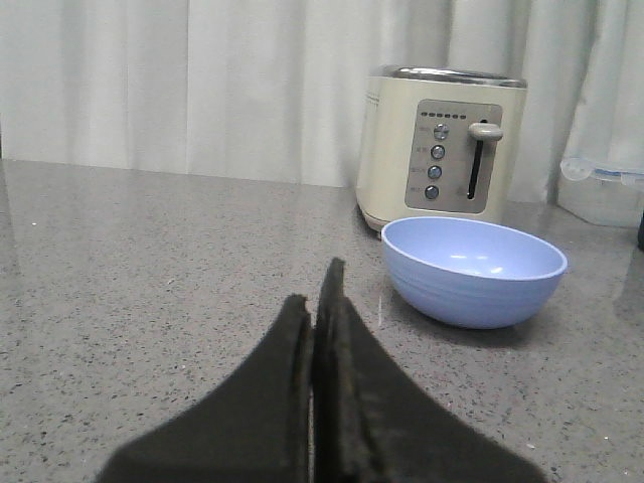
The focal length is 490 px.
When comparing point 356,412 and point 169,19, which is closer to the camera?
point 356,412

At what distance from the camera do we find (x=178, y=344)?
0.314m

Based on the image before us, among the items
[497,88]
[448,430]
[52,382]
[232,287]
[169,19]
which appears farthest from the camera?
[169,19]

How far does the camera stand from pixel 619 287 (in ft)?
1.517

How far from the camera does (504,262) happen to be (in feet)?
1.346

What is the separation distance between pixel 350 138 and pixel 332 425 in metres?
0.699

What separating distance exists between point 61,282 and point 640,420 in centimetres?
39.5

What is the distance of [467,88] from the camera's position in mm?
468

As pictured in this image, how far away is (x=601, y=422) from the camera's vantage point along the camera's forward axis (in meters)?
0.272

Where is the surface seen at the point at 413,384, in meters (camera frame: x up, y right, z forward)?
(-0.025, 0.014, 0.077)

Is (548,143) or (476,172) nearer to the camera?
(476,172)

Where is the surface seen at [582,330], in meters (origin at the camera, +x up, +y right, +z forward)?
(-0.082, 0.193, 0.373)

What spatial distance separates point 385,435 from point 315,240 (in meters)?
0.459

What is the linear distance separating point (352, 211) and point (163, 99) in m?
0.331

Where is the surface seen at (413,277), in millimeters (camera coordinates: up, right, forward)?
(-38, 62, 337)

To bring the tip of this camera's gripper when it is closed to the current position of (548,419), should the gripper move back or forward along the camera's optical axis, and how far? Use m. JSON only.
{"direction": "forward", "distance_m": 0.155}

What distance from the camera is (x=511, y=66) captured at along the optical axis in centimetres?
71.9

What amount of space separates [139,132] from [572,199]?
63.8 centimetres

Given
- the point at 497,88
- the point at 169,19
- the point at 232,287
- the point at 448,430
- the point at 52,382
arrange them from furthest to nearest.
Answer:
1. the point at 169,19
2. the point at 497,88
3. the point at 232,287
4. the point at 52,382
5. the point at 448,430

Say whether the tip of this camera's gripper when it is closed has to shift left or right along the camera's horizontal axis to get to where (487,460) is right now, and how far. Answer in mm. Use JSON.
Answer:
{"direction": "right", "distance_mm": 19}

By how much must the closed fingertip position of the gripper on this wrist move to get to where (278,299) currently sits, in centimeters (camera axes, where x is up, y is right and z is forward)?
(-2.8, -3.4, 26.7)

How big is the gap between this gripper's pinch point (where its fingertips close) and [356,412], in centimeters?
5.0

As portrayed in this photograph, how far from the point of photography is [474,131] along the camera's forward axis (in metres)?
0.465

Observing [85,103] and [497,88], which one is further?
[85,103]

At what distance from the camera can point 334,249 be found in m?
0.501

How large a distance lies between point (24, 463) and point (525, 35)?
2.426 feet

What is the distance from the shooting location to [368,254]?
0.496 m
